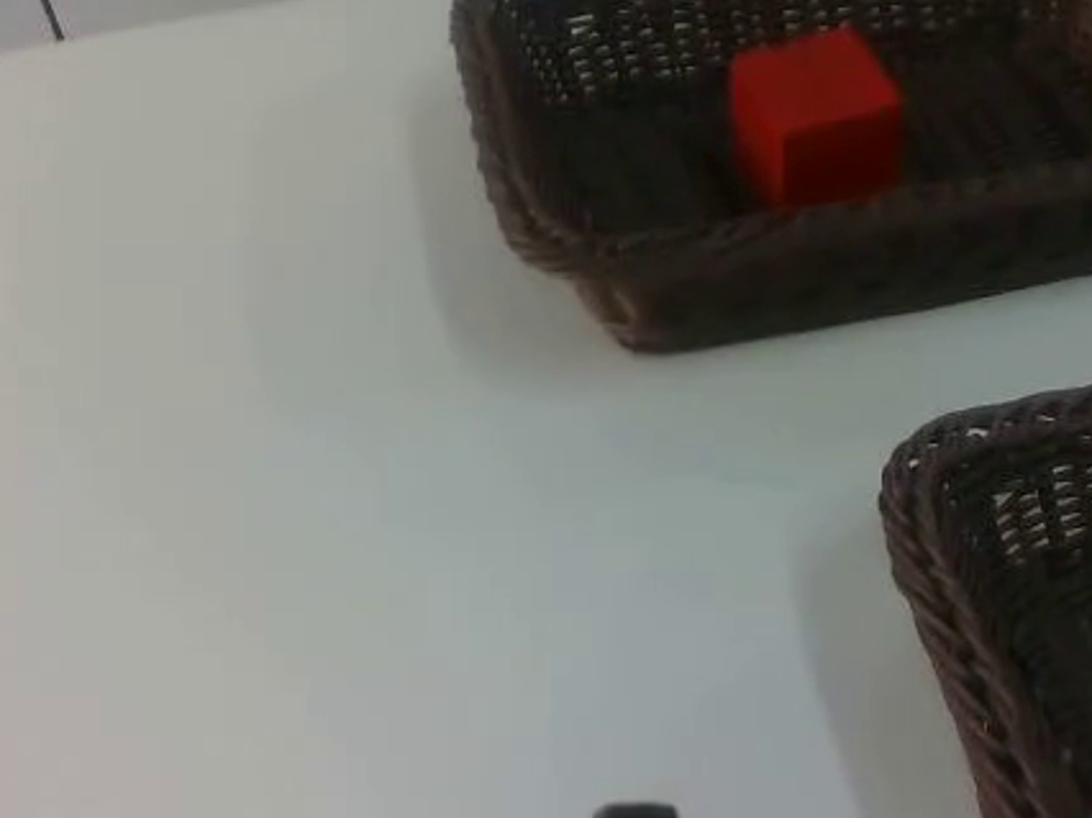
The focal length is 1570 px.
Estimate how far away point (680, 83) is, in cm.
65.7
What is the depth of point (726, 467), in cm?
54.0
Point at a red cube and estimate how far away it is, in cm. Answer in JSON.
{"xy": [813, 101], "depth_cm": 56.2}
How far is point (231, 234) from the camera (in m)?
0.63
